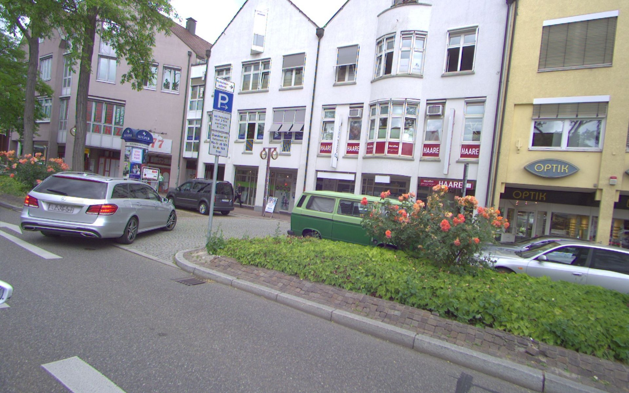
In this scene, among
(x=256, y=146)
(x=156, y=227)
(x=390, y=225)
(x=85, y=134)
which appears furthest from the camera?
(x=256, y=146)

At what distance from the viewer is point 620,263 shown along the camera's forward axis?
22.1ft

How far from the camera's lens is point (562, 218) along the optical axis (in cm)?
1625

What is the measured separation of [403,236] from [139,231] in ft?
20.9

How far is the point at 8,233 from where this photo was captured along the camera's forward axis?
23.4 ft

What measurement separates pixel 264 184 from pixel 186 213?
638 centimetres

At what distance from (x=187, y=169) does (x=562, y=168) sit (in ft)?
93.7

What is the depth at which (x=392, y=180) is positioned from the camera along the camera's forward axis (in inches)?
797

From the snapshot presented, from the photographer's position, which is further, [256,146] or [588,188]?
[256,146]

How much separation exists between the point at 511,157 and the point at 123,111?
2887cm

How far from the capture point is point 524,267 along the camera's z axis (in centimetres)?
746

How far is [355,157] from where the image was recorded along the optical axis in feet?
61.2

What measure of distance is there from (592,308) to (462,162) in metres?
12.6

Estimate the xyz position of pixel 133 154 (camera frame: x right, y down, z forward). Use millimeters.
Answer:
(-10652, -2856, 18837)

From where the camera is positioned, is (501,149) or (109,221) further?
(501,149)

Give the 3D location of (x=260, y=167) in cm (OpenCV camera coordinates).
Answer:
(-382, -250, 2219)

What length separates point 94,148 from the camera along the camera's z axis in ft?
97.8

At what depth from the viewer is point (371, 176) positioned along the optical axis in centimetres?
2002

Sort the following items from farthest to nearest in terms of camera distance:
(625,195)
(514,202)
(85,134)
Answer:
(514,202) → (625,195) → (85,134)

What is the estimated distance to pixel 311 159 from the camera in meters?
20.1

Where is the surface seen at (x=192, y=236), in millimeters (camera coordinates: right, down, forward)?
(-3839, 937, 10089)

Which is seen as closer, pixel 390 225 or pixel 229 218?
pixel 390 225

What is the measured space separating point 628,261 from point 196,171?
100 feet
